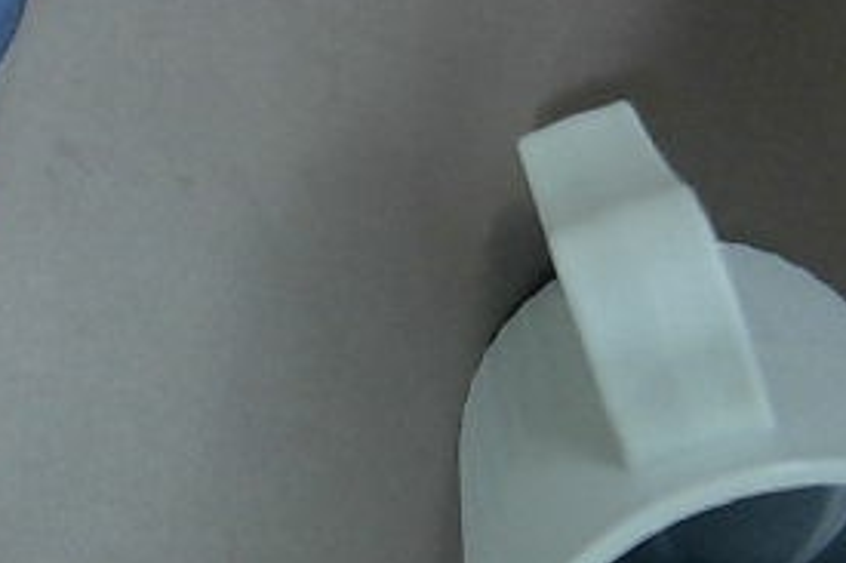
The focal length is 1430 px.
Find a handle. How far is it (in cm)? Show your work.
Pixel: (629, 232)
Opposite edges: (571, 306), (719, 255)
Size in pixels = √((719 - 571)² + (306 - 255)²) = 157 px
Actual size ≈ 1.8 cm
Depth = focal length × actual size / size in pixels = 1430 × 1.8 / 157 = 16.4 cm
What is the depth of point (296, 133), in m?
0.242
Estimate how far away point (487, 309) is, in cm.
25.3
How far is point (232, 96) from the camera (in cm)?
24.0
